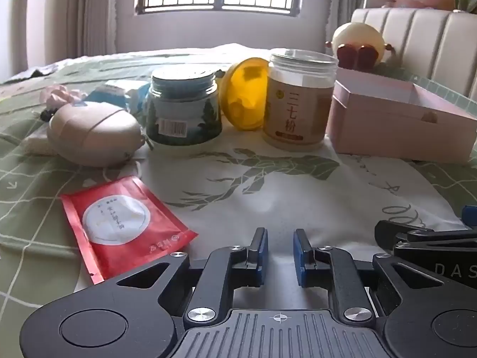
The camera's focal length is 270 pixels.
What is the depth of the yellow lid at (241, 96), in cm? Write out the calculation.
Real size ≈ 8.4 cm
Opposite edges: (238, 129), (245, 59)
Size in pixels = √((245 − 238)² + (129 − 59)²) = 70 px
Depth = focal length × real size ÷ size in pixels = 270 × 8.4 ÷ 70 = 32.4 cm
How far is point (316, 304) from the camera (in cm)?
12.7
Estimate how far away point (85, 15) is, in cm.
140.3
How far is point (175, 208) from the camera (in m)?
0.181
